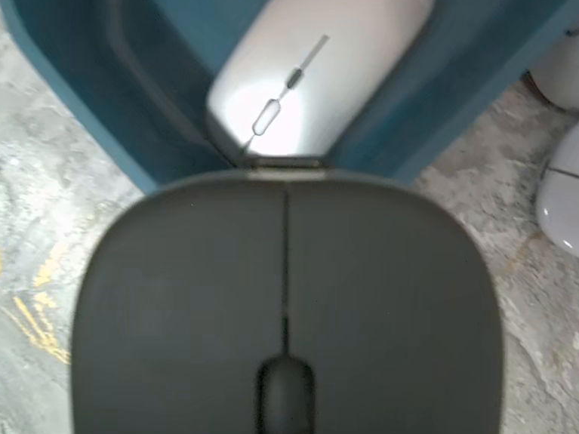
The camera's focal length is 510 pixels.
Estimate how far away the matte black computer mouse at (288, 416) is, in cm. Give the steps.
True span ≈ 5.6 cm
Opposite edges: (73, 416), (499, 416)
Span in the image = 499 - 73 = 426 px
Distance from the camera = focal length · true span / span in the image = 510 · 5.6 / 426 = 6.7 cm
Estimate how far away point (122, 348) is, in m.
0.065
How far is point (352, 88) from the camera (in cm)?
20.4
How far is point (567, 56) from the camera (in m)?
0.205
